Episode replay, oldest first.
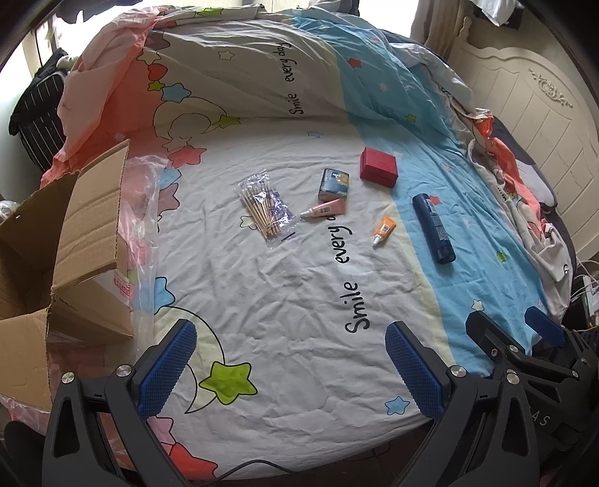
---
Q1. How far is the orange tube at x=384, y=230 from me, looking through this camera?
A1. 0.338 meters.

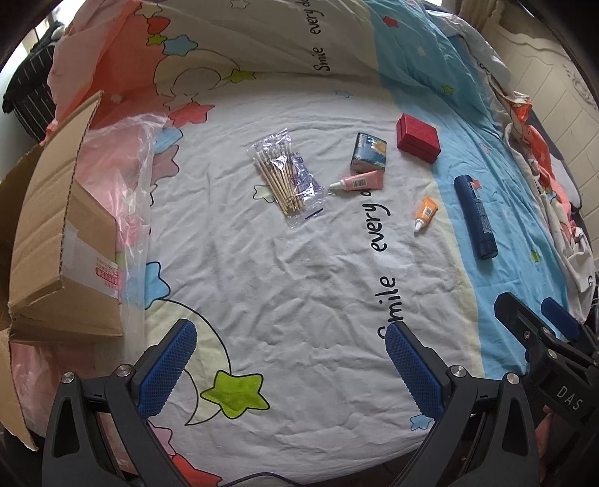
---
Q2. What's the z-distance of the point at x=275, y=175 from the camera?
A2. 0.270 meters.

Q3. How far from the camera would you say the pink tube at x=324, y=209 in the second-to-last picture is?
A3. 0.344 meters.

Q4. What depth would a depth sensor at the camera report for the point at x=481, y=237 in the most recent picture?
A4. 0.244 meters.

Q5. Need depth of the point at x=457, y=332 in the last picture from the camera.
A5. 0.218 meters.

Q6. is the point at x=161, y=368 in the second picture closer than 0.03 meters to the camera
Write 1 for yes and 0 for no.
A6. 0

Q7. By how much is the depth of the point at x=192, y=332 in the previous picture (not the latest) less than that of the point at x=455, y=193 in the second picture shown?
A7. 0.177 meters.

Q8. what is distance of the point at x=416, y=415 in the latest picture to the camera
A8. 0.187 meters.

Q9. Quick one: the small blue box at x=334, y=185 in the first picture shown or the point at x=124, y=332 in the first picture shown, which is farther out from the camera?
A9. The small blue box at x=334, y=185 in the first picture shown.

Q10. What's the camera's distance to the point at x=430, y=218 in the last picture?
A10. 0.266 meters.

